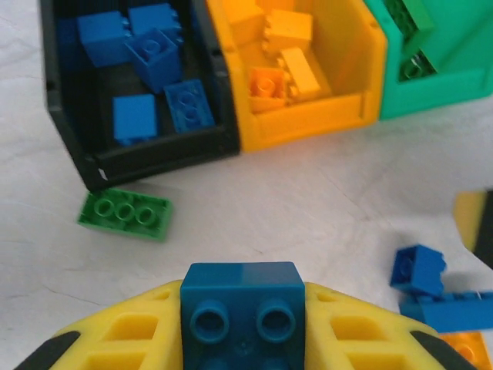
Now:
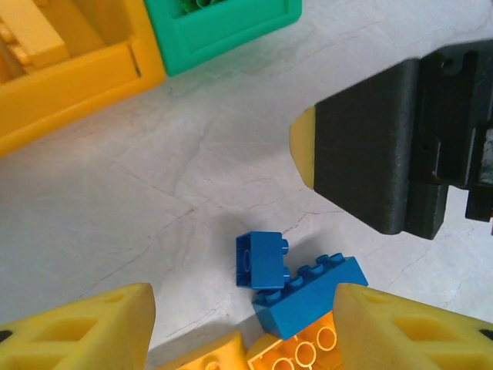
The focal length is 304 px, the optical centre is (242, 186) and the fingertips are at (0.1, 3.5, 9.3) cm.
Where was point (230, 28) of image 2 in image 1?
[434, 96]
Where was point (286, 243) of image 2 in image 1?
[445, 264]
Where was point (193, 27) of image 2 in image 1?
[408, 90]
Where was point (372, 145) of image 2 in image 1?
out of view
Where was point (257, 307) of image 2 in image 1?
[404, 306]
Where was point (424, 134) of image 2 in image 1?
out of view
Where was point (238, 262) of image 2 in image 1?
[395, 269]
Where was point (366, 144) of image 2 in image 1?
out of view
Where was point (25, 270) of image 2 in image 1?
[254, 219]
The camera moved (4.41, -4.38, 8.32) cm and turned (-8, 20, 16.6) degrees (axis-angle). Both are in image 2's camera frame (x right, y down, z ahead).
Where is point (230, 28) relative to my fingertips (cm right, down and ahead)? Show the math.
In image 1: (434, 96)
Lens distortion: small
Corrected for the turn = (434, 96) rotated by (8, -20, -16.6) degrees = (281, 29)
Parallax in x = 281 - 230 = 51 px
Pixels from centre = 281 - 242 = 39 px
Depth = (focal length · move right - pixels from centre · move ahead) / parallax = (304 · 4.41 - 39 · 8.32) / 51 = (1340.64 - 324.48) / 51 = 1016.16 / 51 = 19.9 cm
Right of the camera = (x - centre x) · depth / focal length = (230 - 242) · 19.9 / 304 = -0.8 cm
Down from the camera = (y - centre y) · depth / focal length = (28 - 186) · 19.9 / 304 = -10.3 cm
From the fingertips = (right, down, depth) - fingertips = (-0.8, -10.3, 19.9) - (0.1, 3.5, 9.3) = (-0.9, -13.8, 10.6) cm
Would the fingertips close on that exact spot? no
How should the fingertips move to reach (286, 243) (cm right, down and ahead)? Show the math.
In image 1: (445, 264)
Lens distortion: small
Corrected for the turn = (445, 264) rotated by (8, -20, -16.6) degrees = (321, 175)
Parallax in y = 175 - 243 = -68 px
Pixels from centre = 175 - 186 = -11 px
Depth = (focal length · move down - pixels from centre · move ahead) / parallax = (304 · (-4.38) - (-11) · 8.32) / (-68) = (-1331.52 - (-91.52)) / (-68) = -1240 / (-68) = 18.2 cm
Right of the camera = (x - centre x) · depth / focal length = (286 - 242) · 18.2 / 304 = 2.6 cm
Down from the camera = (y - centre y) · depth / focal length = (243 - 186) · 18.2 / 304 = 3.4 cm
From the fingertips = (right, down, depth) - fingertips = (2.6, 3.4, 18.2) - (0.1, 3.5, 9.3) = (2.5, -0.1, 8.9) cm
Would the fingertips close on that exact spot? no
